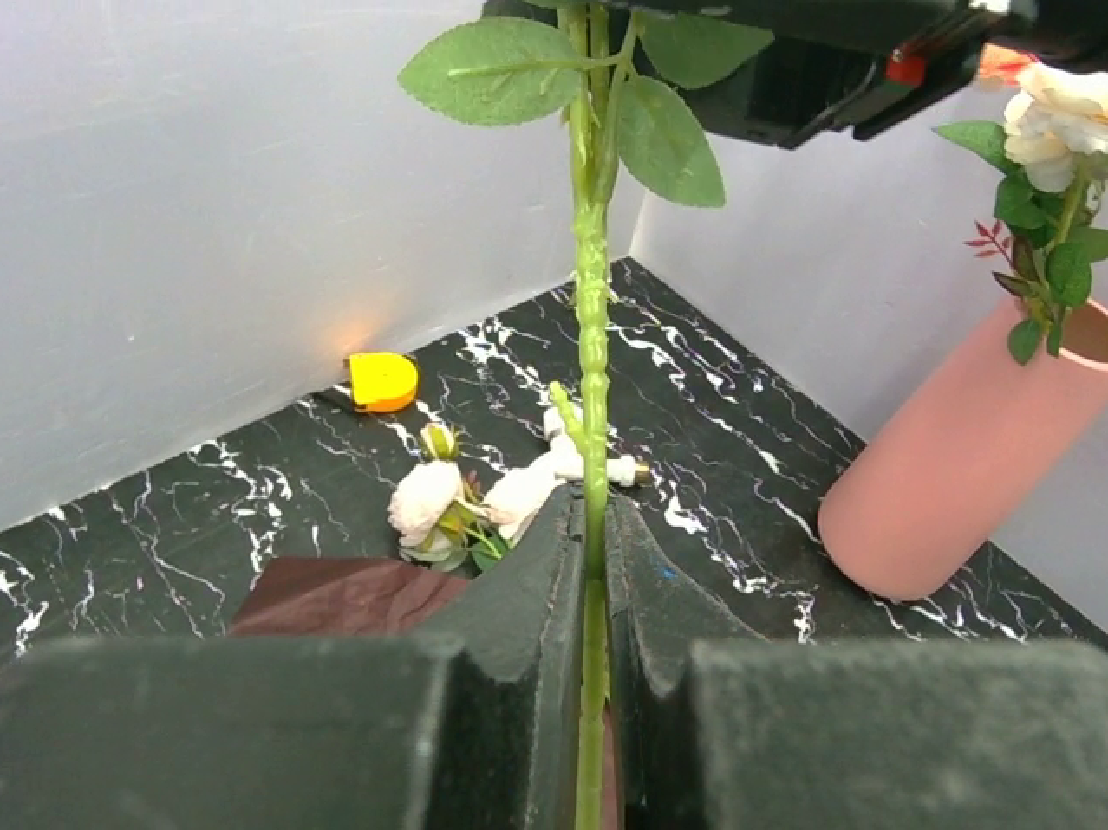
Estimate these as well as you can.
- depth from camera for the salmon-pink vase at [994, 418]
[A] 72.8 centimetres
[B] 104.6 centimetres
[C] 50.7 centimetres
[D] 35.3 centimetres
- [C] 50.7 centimetres
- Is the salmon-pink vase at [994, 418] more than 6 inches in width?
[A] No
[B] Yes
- [A] No
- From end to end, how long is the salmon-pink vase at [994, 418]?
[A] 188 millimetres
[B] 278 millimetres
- [B] 278 millimetres
